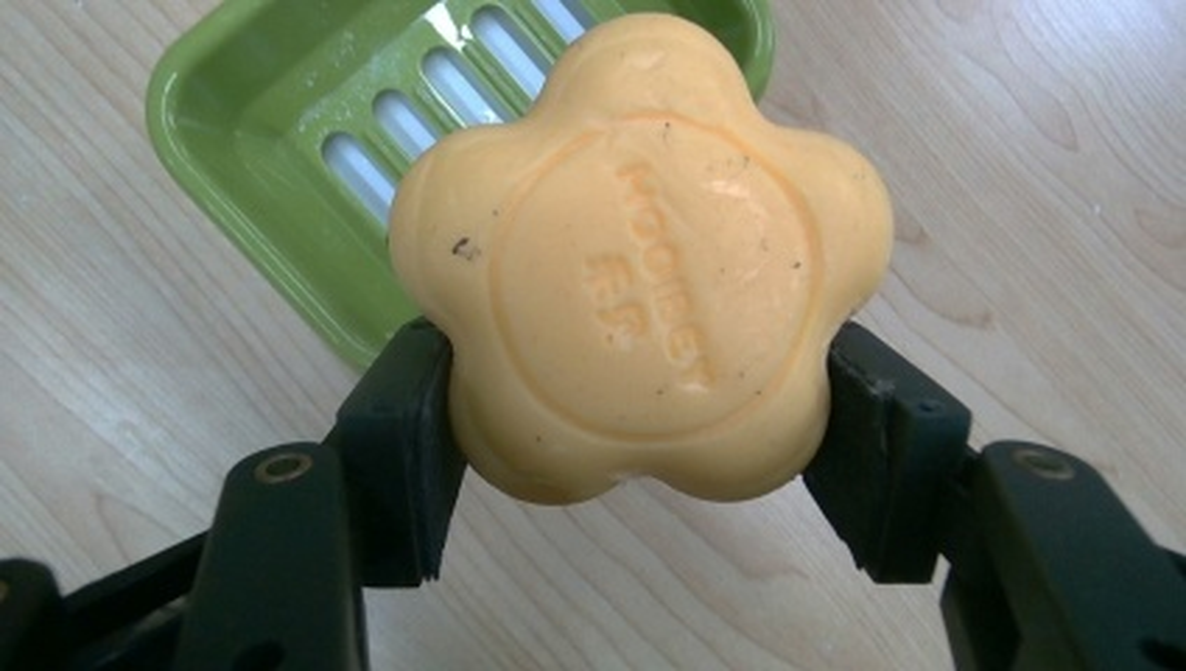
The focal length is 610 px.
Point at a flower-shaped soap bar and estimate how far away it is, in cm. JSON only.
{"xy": [639, 236], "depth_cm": 6.4}
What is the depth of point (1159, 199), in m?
0.184
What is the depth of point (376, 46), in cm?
15.4
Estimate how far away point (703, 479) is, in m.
0.072
